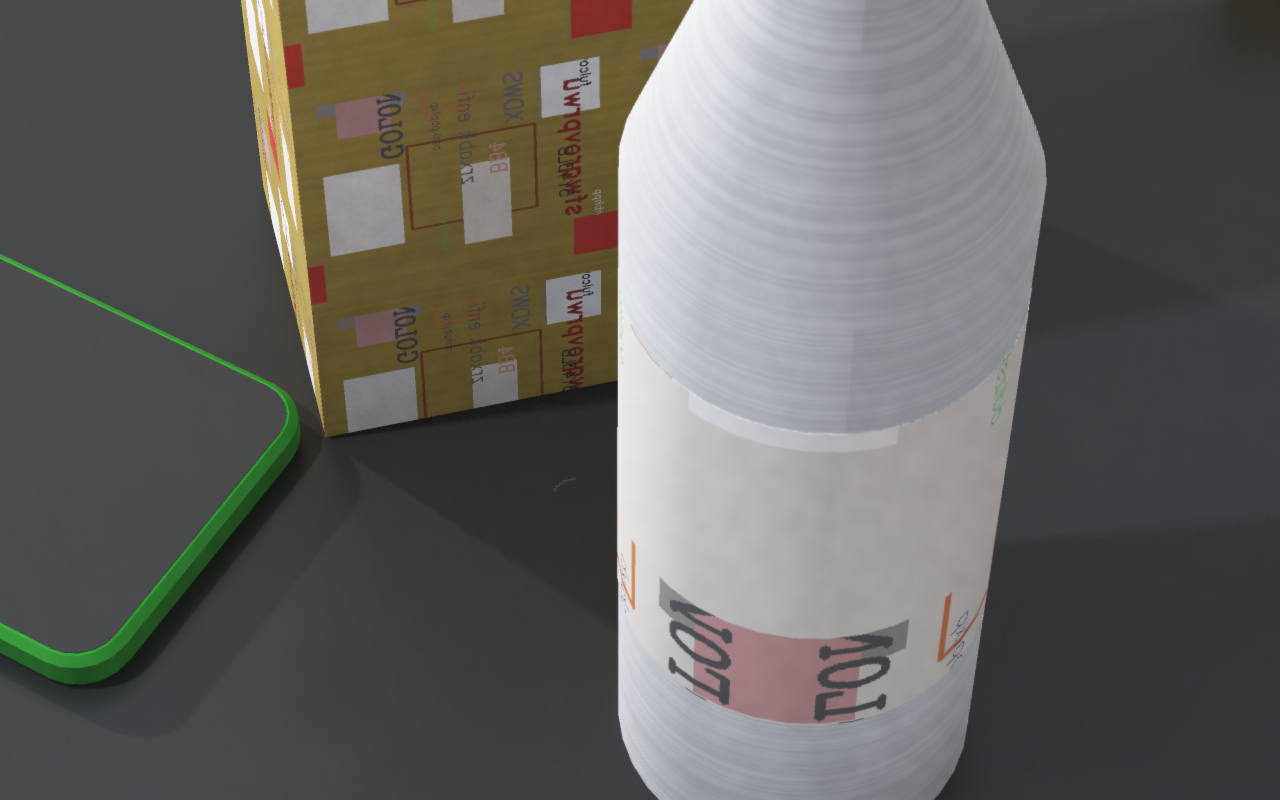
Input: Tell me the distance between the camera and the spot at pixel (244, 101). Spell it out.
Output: Twenty-seven inches
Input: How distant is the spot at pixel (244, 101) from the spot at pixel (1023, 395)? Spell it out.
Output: Seven inches
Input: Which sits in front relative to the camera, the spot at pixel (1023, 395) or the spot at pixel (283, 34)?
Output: The spot at pixel (283, 34)
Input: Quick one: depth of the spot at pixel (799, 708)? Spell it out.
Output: Twenty-one inches
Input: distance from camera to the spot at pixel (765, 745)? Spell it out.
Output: Twenty-two inches
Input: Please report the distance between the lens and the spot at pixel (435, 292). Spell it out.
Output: Twenty-four inches
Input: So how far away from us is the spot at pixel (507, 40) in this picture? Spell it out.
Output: Twenty-two inches
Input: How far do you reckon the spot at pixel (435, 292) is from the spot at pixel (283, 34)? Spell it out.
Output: Three inches
